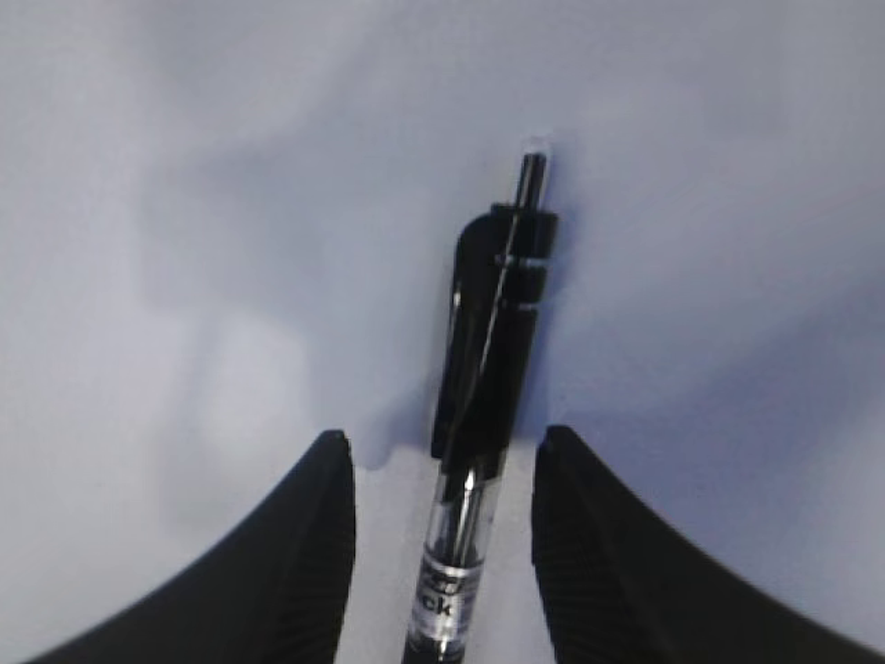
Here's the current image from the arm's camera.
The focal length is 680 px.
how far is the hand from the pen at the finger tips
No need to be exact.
About 0.01m straight-line.
